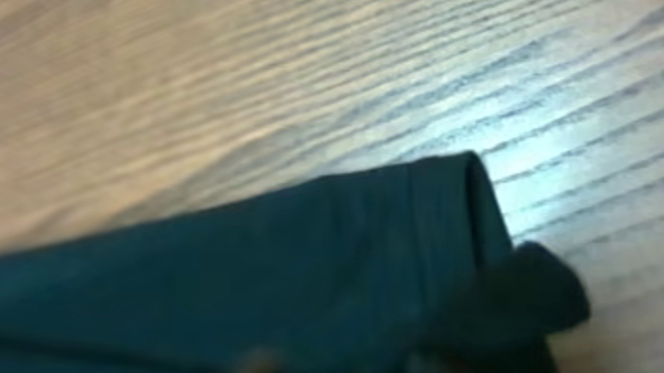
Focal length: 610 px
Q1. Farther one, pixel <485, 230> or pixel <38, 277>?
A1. pixel <38, 277>

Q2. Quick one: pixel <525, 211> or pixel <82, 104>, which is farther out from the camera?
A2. pixel <82, 104>

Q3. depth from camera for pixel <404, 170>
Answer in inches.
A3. 8.4

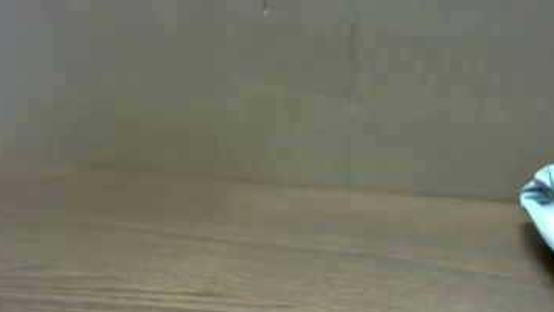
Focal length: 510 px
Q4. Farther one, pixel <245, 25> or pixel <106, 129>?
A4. pixel <106, 129>

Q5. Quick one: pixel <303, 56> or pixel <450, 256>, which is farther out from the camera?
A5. pixel <303, 56>

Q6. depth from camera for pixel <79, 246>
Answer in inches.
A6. 21.4

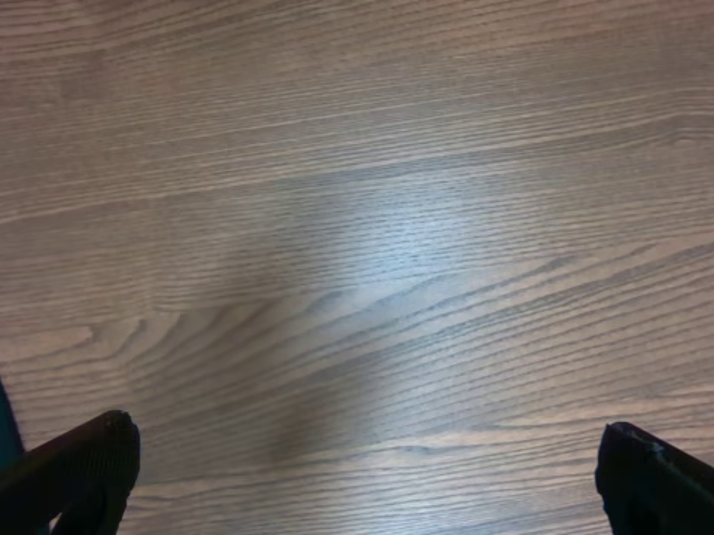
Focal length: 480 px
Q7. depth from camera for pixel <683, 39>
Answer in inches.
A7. 15.5

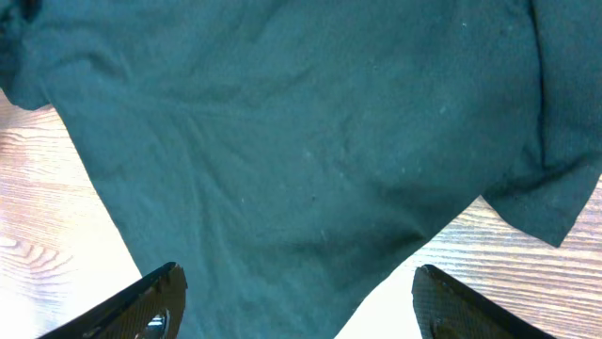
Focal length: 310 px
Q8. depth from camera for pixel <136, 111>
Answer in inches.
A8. 12.1

